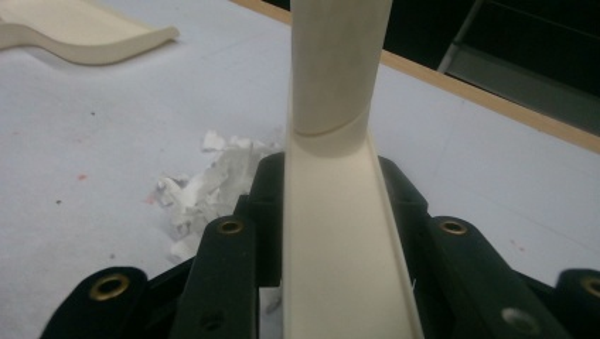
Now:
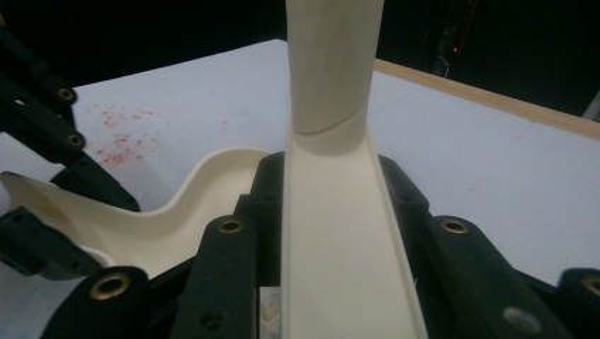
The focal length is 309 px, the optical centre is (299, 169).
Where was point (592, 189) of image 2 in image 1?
[390, 108]
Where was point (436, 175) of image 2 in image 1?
[277, 98]
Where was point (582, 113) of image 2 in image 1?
[438, 66]
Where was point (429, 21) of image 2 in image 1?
out of view
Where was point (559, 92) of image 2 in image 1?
[424, 47]
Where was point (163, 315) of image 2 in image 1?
on the gripper
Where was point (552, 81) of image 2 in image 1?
[419, 36]
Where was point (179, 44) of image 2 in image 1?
out of view
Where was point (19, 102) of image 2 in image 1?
moved
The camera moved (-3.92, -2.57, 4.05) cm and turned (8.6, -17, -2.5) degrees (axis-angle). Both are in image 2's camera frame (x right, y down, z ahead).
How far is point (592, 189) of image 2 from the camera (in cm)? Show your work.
In image 1: (390, 108)
Lens distortion: small
Corrected for the turn = (390, 108) rotated by (-8.6, 17, 2.5) degrees = (502, 157)
Parallax in x = 502 - 592 = -90 px
Pixels from centre = 502 - 299 = 203 px
Depth = (focal length * move right - pixels from centre * move ahead) / parallax = (309 * (-3.92) - 203 * 4.05) / (-90) = (-1211.28 - 822.15) / (-90) = -2033.43 / (-90) = 22.6 cm
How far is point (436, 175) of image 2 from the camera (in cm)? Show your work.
In image 1: (277, 98)
Lens distortion: small
Corrected for the turn = (277, 98) rotated by (-8.6, 17, 2.5) degrees = (372, 146)
Parallax in x = 372 - 436 = -64 px
Pixels from centre = 372 - 299 = 73 px
Depth = (focal length * move right - pixels from centre * move ahead) / parallax = (309 * (-3.92) - 73 * 4.05) / (-64) = (-1211.28 - 295.65) / (-64) = -1506.93 / (-64) = 23.5 cm
